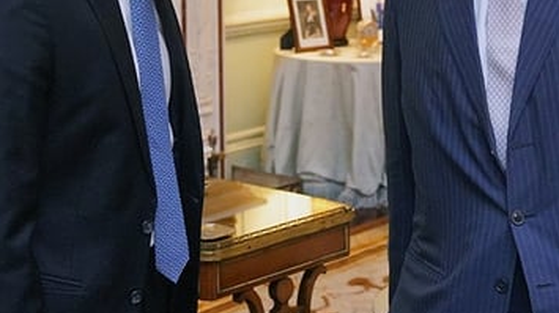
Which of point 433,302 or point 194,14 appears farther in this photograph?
point 194,14

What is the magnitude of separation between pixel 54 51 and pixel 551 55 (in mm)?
632

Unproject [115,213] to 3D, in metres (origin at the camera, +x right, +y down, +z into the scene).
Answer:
(-0.21, 0.07, 1.60)

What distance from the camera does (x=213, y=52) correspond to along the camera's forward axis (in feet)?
19.5

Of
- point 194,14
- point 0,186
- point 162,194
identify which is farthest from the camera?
point 194,14

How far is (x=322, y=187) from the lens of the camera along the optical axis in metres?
6.09

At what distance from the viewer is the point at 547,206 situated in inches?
62.9

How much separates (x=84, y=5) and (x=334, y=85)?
4410 millimetres

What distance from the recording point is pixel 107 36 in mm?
1571

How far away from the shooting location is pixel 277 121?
6108mm

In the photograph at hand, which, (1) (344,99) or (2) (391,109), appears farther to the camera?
(1) (344,99)

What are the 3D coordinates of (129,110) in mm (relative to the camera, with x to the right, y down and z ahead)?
(-192, -59, 1601)

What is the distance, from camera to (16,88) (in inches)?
57.7

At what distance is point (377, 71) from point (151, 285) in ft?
13.8

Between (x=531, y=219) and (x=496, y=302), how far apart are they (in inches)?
4.8

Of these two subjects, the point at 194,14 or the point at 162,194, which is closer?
the point at 162,194

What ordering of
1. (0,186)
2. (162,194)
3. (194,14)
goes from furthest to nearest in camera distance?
(194,14) > (162,194) > (0,186)

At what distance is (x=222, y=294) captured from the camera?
2.82m

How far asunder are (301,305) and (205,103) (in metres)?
2.90

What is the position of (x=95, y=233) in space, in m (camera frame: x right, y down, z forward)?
(-0.23, 0.10, 1.59)

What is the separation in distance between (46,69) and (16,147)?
10cm

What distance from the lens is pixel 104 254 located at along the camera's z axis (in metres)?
1.60

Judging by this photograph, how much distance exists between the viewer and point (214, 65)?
597 cm
